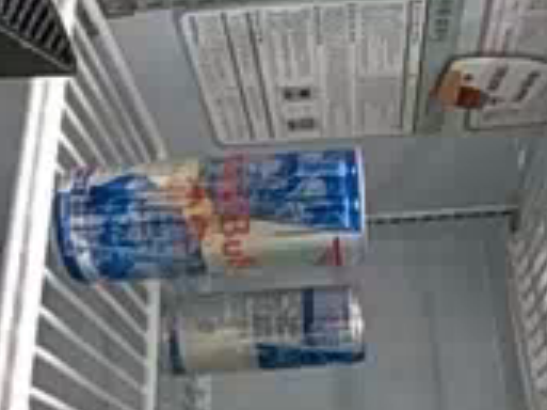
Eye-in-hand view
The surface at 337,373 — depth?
That's 0.592 metres.
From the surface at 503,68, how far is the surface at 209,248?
My estimate is 0.245 metres.
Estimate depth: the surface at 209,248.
I'd estimate 0.295 metres.
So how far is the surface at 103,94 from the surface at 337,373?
They're about 0.317 metres apart.
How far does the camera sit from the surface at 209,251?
Maybe 0.295 metres.
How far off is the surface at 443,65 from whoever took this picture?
The surface at 443,65 sits about 0.442 metres away.
